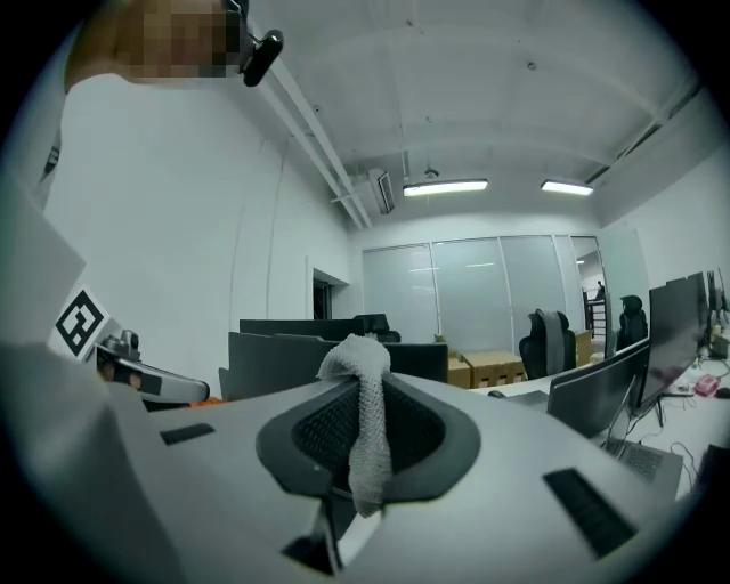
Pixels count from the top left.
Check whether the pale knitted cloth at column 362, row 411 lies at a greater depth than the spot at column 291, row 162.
No

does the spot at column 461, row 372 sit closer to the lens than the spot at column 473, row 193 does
Yes

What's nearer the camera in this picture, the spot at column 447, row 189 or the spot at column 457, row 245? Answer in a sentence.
Between the spot at column 447, row 189 and the spot at column 457, row 245, the one more in the foreground is the spot at column 447, row 189.

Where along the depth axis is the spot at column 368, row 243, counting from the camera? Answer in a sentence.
The camera is separated from the spot at column 368, row 243 by 10.0 ft.

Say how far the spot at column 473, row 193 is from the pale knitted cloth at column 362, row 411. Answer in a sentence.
Going straight from the spot at column 473, row 193 to the pale knitted cloth at column 362, row 411 covers 12.2 ft.

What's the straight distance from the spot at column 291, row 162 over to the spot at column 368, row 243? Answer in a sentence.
The real-world distance between the spot at column 291, row 162 and the spot at column 368, row 243 is approximately 5.9 ft.

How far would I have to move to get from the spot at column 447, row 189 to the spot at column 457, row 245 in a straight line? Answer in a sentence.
The actual distance between the spot at column 447, row 189 and the spot at column 457, row 245 is close to 3.2 ft.

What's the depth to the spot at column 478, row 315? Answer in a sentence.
The spot at column 478, row 315 has a depth from the camera of 8.1 ft.

